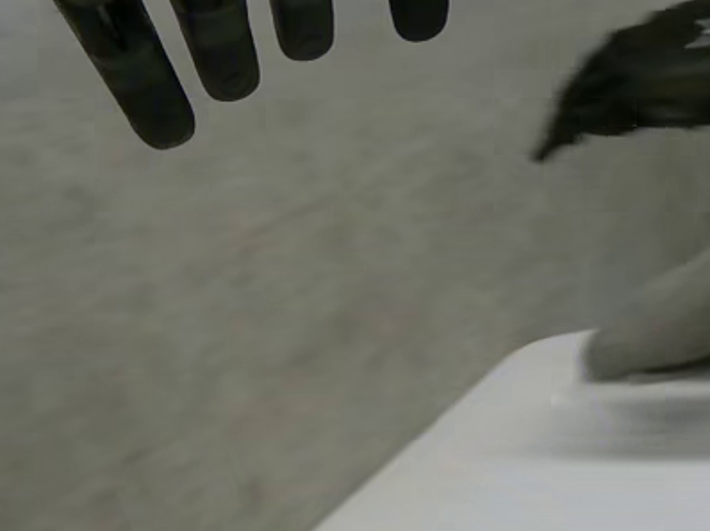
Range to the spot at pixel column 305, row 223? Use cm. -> Depth: 80.2 centimeters.
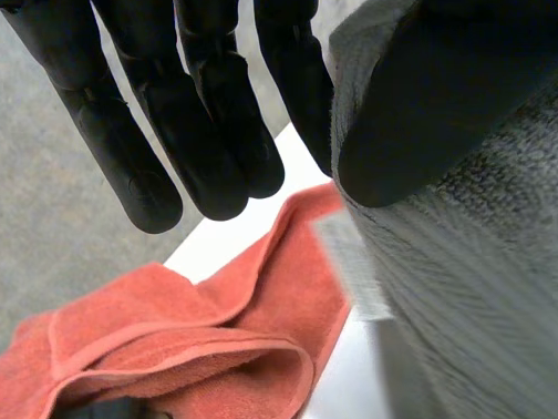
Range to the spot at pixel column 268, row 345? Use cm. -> Depth: 28.7 centimeters.
